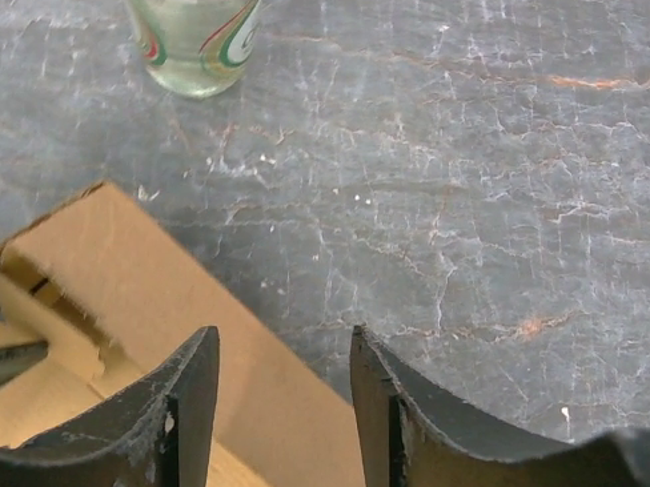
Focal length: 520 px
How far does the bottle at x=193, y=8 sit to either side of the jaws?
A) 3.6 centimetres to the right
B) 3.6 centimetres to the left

B

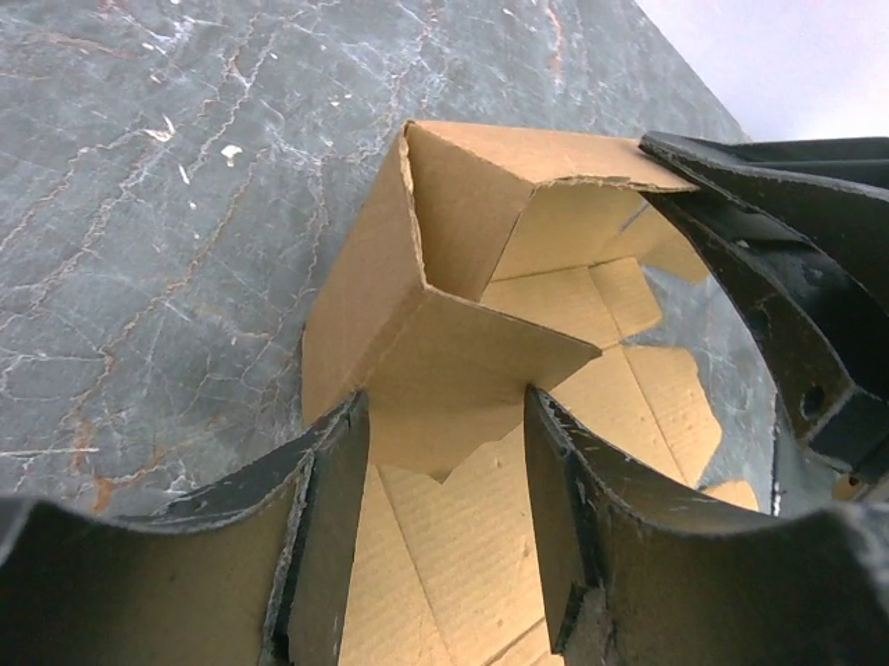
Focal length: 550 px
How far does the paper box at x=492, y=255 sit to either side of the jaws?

1.2 centimetres to the right

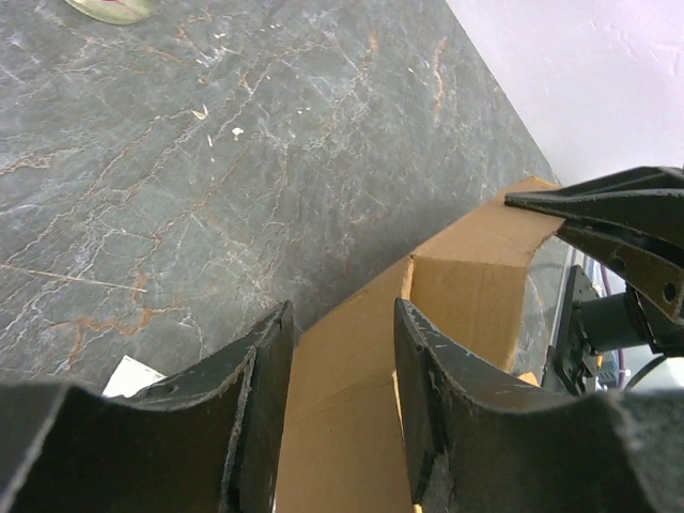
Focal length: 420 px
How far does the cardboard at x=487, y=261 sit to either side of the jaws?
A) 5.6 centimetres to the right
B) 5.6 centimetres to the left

A

